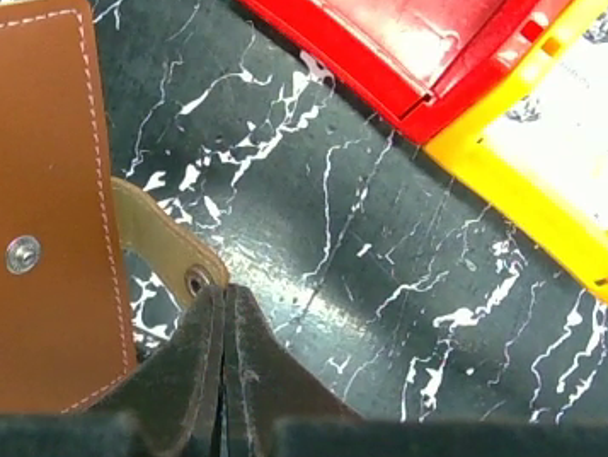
Prompt: From the camera, how far is the point at column 137, row 396?
Response: The camera is separated from the point at column 137, row 396 by 0.084 m.

Prompt: How far is the point at column 232, row 214 from me, looking through this camera?
Response: The camera is separated from the point at column 232, row 214 by 0.355 m.

Prompt: Farther one, the point at column 19, row 191 or the point at column 295, row 104?
Response: Measured from the camera, the farther of the point at column 19, row 191 and the point at column 295, row 104 is the point at column 295, row 104.

Prompt: how far away is the point at column 19, row 191 from the point at column 159, row 33
Response: Taking depth into account, the point at column 159, row 33 and the point at column 19, row 191 are 0.228 m apart.

Prompt: How far away from the viewer does the point at column 198, row 86 sit?
Response: The camera depth at the point at column 198, row 86 is 0.344 m.

